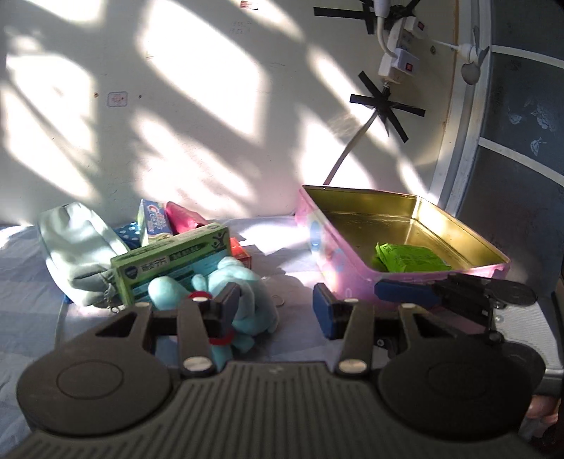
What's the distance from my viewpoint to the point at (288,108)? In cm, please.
Close to 42.6 centimetres.
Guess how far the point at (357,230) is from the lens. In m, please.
It's 0.500 metres away.
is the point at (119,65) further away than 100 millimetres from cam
yes
